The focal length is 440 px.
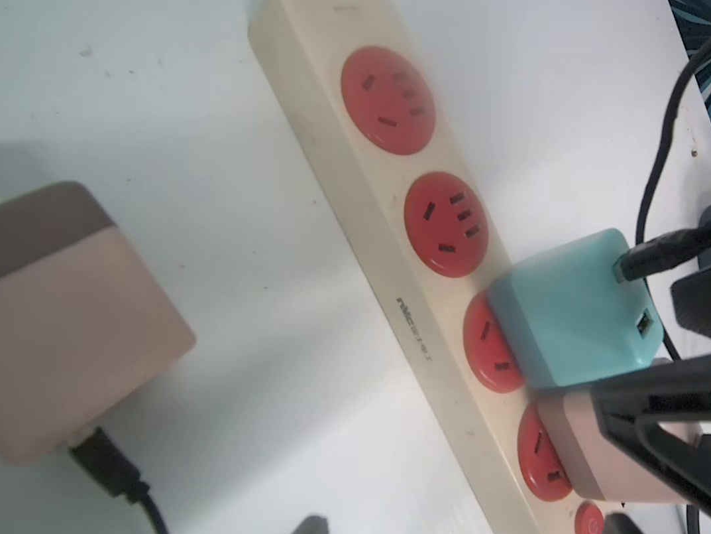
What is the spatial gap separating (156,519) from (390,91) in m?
0.136

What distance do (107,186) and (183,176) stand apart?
19 millimetres

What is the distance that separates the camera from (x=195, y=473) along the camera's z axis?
13.8cm

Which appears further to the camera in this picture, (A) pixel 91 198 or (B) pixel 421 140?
(B) pixel 421 140

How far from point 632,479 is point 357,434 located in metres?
0.094

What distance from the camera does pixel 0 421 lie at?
0.345ft

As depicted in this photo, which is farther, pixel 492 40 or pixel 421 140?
pixel 492 40

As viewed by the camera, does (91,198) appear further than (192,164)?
No

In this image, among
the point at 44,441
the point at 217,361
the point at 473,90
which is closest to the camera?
the point at 44,441

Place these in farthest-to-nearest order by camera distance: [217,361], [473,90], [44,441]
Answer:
1. [473,90]
2. [217,361]
3. [44,441]

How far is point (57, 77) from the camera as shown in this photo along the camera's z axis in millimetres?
147

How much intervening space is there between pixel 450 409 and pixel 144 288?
0.339 feet

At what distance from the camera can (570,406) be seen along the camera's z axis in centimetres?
13.9

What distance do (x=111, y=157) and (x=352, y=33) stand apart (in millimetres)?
82

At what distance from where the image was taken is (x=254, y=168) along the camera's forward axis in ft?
0.543

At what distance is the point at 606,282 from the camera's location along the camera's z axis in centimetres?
12.1

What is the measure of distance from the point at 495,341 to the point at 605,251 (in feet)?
0.167

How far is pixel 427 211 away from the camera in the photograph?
0.509 ft

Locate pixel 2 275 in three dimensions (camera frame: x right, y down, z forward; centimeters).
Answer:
(-6.8, 0.2, 10.9)

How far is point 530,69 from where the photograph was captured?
0.251m

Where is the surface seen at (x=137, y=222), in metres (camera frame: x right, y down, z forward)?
(-0.060, -0.012, 0.147)

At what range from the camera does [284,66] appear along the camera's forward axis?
0.163 m

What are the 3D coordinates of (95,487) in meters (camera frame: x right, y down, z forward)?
(-0.062, 0.052, 0.129)
